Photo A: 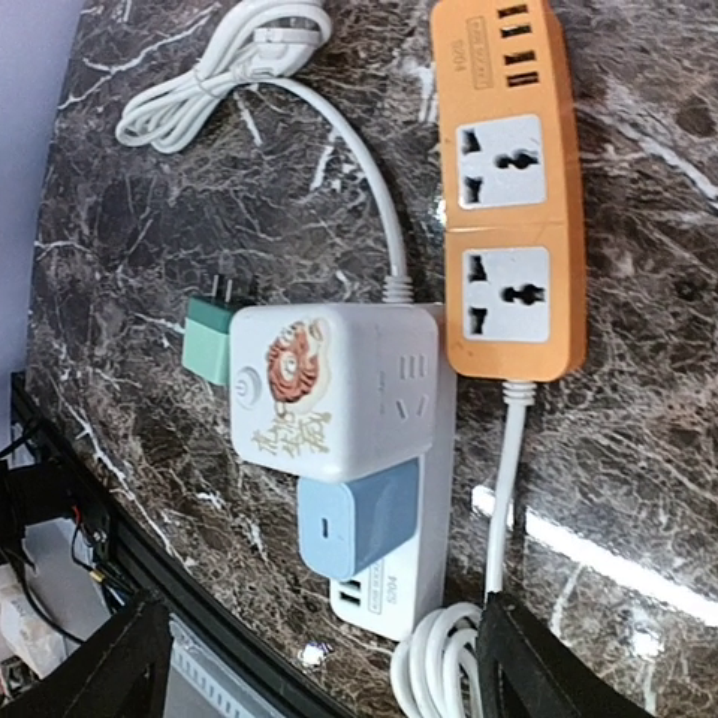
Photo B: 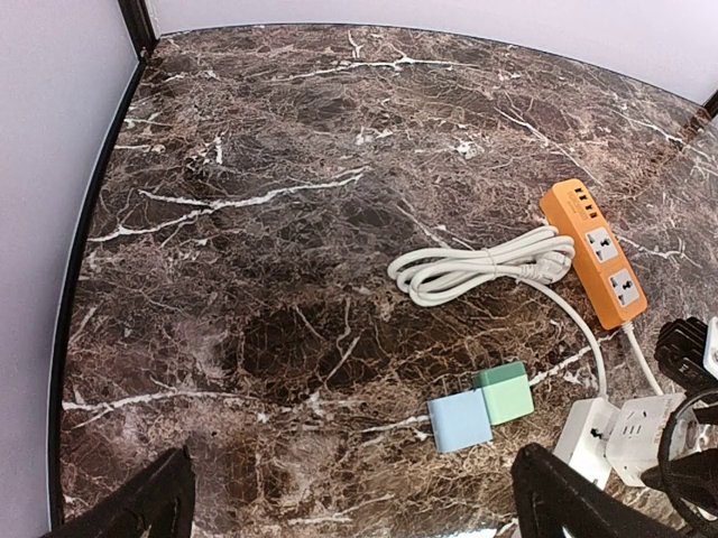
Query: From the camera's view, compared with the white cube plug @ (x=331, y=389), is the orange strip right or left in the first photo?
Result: right
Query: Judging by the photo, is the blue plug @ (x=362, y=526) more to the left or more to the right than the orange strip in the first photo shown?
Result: left
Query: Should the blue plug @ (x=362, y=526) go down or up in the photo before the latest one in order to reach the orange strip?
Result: up
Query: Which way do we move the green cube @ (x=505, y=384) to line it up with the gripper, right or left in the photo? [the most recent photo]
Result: left
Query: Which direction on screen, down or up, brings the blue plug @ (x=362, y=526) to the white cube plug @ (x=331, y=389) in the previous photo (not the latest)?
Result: up
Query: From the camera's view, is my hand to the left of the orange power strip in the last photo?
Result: yes
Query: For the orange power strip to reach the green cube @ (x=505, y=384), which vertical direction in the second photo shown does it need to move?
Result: down
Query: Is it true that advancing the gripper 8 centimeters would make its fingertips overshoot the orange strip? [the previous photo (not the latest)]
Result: no
